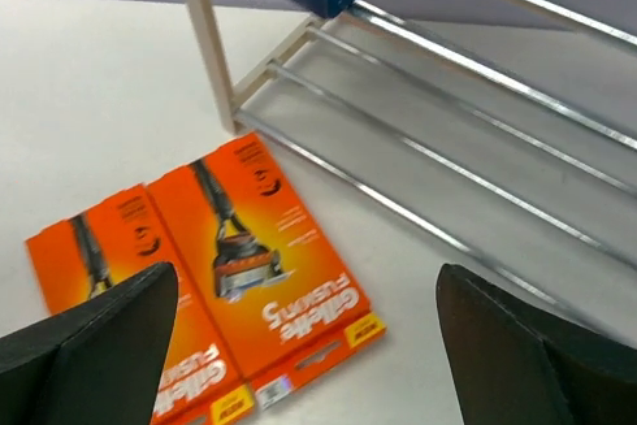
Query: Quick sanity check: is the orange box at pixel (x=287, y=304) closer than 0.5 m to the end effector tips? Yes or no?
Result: Yes
